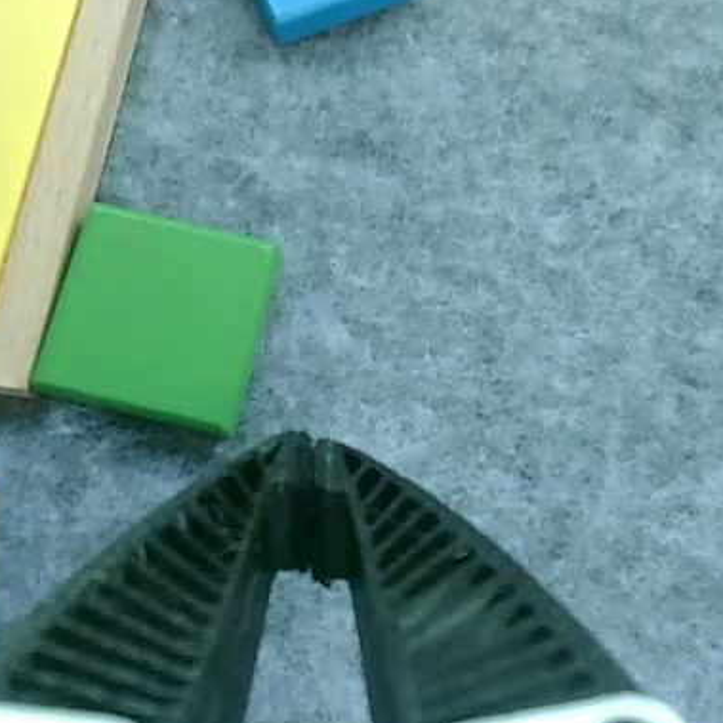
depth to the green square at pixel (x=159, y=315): 151 millimetres
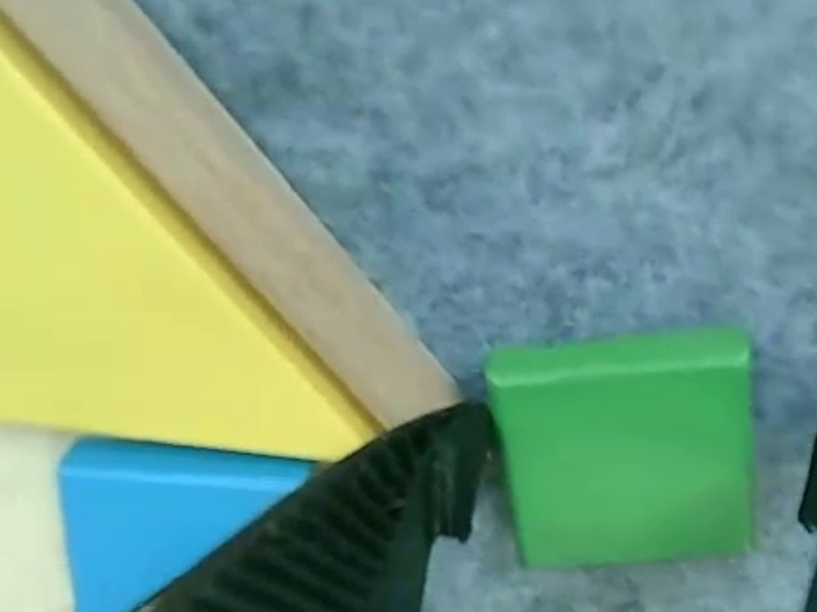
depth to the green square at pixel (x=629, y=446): 116 millimetres
